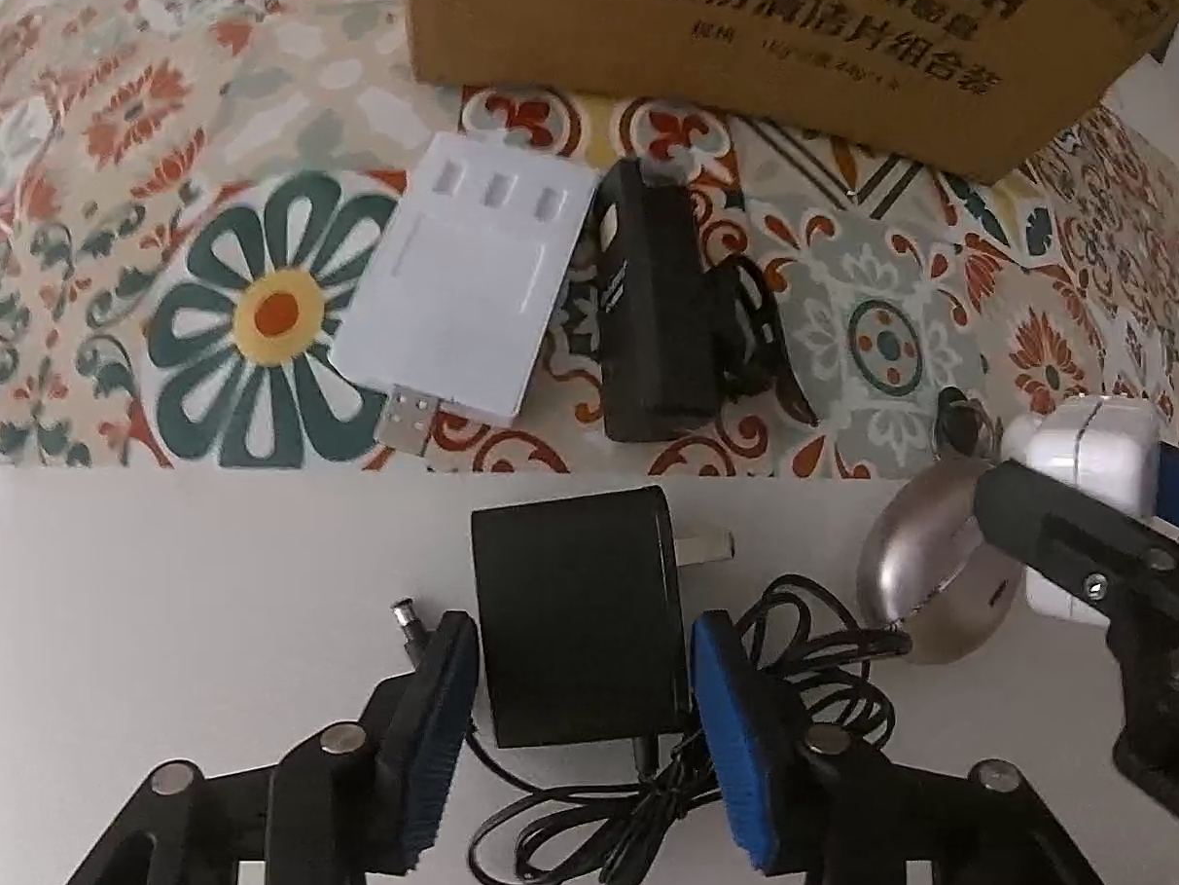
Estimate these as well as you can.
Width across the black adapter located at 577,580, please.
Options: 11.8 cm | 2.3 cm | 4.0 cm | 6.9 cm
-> 4.0 cm
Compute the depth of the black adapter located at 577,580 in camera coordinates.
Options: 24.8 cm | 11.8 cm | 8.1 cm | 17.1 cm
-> 11.8 cm
